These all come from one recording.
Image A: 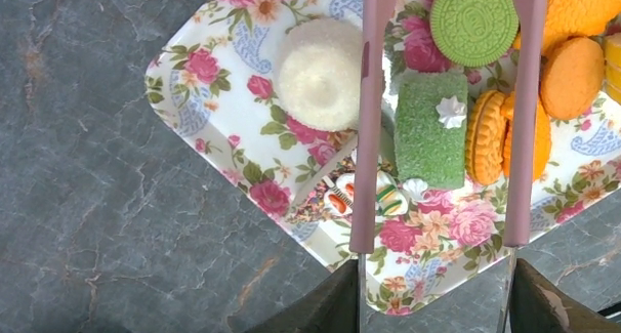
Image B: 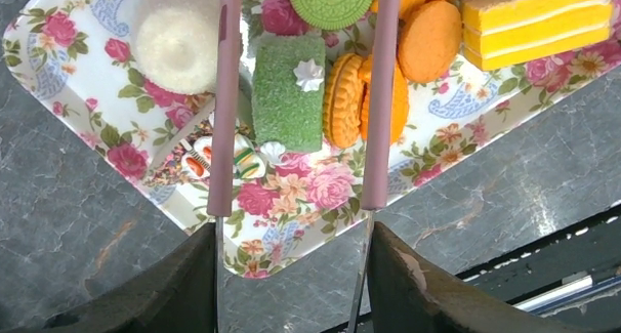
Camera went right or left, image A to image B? Right
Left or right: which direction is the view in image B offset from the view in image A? Right
